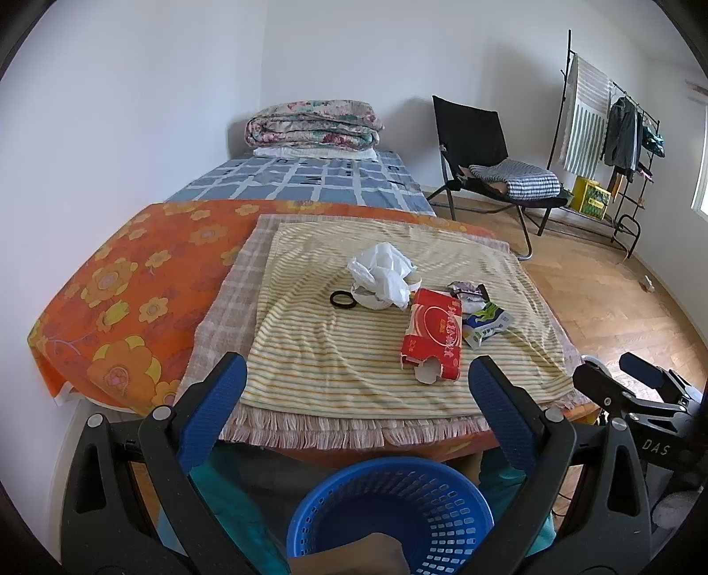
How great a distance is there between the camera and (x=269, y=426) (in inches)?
10.52

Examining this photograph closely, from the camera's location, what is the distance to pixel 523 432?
6.4cm

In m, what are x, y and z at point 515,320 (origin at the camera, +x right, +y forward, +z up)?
(0.303, 0.446, -0.078)

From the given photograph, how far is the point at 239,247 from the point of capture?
1.813ft

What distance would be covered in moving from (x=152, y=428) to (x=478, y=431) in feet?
1.14

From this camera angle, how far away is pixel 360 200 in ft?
2.94

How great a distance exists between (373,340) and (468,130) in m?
1.74

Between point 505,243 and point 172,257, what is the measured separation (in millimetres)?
852

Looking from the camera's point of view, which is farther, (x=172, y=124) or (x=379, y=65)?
(x=379, y=65)

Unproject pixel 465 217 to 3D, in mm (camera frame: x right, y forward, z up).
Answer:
(737, 1687, 408)

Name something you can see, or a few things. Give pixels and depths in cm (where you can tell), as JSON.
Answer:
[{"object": "dark wrapper", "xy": [467, 292], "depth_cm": 45.8}, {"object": "black folding chair", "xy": [484, 160], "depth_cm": 150.8}, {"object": "folded quilt", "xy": [314, 124], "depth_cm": 128.1}, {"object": "orange floral sheet", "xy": [133, 283], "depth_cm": 42.9}, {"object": "black hair ring", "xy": [342, 300]}, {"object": "green-white snack wrapper", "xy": [487, 325], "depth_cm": 39.9}]

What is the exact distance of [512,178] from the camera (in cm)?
109.6

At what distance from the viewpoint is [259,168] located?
1153 mm

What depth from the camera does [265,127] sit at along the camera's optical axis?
125.4 centimetres

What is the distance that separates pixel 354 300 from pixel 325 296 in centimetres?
4.8

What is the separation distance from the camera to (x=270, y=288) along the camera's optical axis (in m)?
0.44

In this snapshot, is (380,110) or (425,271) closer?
(425,271)

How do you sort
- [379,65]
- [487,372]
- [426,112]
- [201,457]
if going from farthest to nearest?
[426,112] → [379,65] → [487,372] → [201,457]
